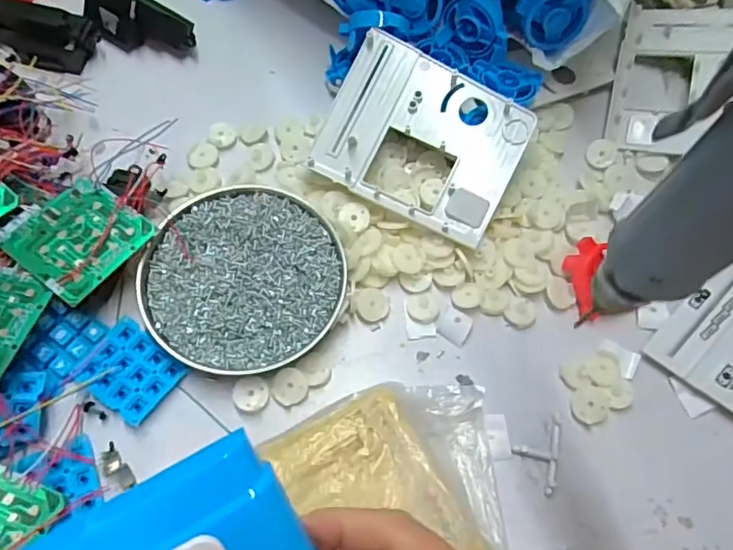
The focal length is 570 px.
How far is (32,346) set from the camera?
367 mm

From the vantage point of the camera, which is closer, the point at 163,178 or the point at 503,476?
the point at 503,476

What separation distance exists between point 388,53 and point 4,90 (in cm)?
27.8

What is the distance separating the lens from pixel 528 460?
369 mm

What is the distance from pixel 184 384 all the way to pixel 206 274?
76 mm

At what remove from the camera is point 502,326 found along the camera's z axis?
40.6cm

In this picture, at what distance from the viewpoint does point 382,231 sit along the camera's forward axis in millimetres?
415

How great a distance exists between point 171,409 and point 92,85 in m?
0.280

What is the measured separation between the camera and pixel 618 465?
1.210 ft

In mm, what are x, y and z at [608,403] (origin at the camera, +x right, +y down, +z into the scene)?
(161, 85, 383)

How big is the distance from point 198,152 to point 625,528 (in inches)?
15.62

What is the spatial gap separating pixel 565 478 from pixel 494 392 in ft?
0.223

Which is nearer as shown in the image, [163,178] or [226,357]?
[226,357]

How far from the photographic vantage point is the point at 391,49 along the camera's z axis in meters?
0.433

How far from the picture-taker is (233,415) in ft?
1.225

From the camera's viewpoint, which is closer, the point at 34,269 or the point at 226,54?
the point at 34,269

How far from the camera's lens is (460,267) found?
1.353 feet

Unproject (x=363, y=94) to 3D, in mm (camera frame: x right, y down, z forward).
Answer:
(-2, -136, 432)

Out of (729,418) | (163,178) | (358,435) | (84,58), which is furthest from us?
(84,58)

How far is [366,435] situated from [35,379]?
20.7 cm

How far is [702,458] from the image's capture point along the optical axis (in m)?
0.375

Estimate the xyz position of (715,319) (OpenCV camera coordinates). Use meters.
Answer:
(0.241, 0.031, 0.397)

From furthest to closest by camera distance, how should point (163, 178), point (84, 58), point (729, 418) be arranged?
point (84, 58)
point (163, 178)
point (729, 418)
